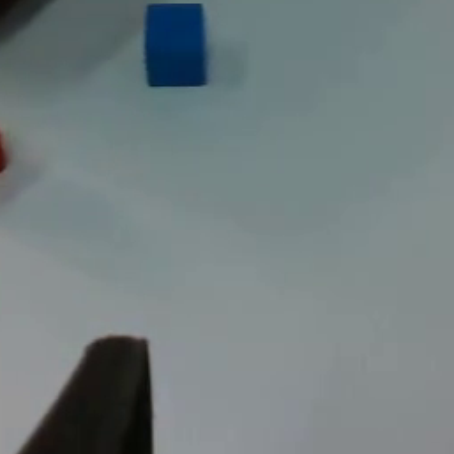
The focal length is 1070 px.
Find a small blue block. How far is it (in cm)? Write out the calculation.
Location: (174, 30)
Edges: (175, 4), (175, 85)
Size in pixels = 85 - 4 = 81 px
True size ~ 3.9 cm
Distance from the camera = focal length * true size / size in pixels = 1070 * 3.9 / 81 = 51.5 cm
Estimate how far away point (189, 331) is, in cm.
43.0
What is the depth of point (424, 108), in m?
0.503
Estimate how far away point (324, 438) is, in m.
0.401
